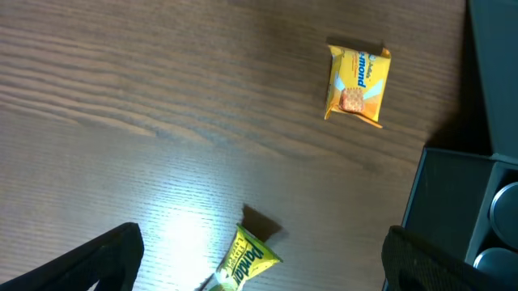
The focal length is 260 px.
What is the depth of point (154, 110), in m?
0.263
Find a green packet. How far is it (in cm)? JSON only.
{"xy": [251, 257], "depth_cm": 24.9}
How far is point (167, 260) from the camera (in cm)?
28.0
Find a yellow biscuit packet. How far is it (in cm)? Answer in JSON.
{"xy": [358, 67], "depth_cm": 24.3}
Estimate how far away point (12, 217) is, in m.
0.266
